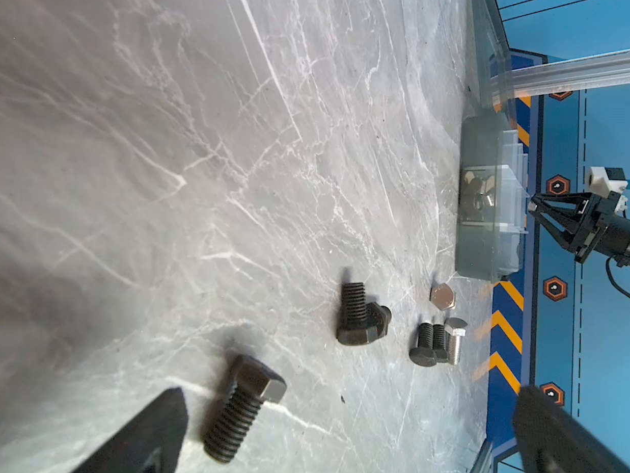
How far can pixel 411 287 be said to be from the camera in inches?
12.24

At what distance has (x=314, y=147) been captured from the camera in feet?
0.617

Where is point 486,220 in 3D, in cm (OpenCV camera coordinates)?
(20.1, -1.8, 38.1)

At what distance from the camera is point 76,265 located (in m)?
0.108

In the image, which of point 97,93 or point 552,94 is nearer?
point 97,93

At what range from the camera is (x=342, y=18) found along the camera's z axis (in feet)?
0.657

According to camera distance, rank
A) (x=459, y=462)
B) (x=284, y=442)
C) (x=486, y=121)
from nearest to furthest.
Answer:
(x=284, y=442) → (x=486, y=121) → (x=459, y=462)

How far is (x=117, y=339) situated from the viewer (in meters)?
0.119

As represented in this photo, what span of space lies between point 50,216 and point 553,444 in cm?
14.2

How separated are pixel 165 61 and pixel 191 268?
0.070 m

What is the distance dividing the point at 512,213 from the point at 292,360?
13.46 inches

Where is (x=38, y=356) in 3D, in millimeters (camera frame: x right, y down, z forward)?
(-74, 30, 104)

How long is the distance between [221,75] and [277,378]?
117 mm

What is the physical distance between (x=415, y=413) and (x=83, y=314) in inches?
12.35

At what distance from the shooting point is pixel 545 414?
0.272ft

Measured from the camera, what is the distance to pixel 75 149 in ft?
0.344

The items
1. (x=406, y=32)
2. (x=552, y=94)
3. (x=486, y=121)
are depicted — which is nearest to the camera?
(x=406, y=32)

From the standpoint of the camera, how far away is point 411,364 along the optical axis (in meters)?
0.321

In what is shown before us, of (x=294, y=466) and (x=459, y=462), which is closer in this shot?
(x=294, y=466)

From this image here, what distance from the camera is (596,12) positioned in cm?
48.9

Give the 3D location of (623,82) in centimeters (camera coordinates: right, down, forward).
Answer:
(60.5, -28.2, 59.1)

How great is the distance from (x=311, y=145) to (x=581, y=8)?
603 mm

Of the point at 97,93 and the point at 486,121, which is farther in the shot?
the point at 486,121
